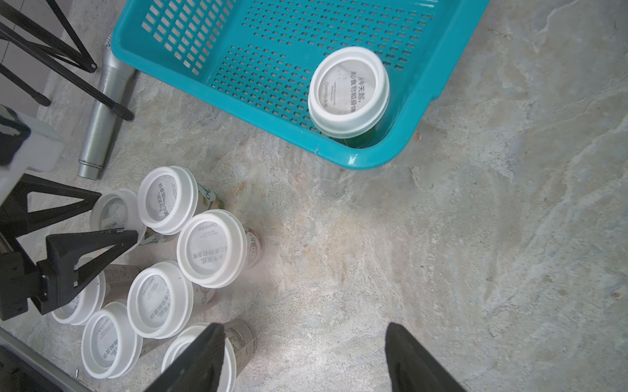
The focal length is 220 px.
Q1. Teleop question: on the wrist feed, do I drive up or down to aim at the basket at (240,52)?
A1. up

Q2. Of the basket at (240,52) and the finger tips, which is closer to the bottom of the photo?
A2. the finger tips

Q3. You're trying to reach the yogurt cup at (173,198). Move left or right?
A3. left

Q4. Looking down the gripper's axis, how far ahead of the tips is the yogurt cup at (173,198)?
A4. 15.3 cm

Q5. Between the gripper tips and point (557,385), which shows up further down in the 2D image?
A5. point (557,385)

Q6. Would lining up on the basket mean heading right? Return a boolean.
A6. false

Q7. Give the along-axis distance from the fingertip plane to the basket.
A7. 33.6 cm

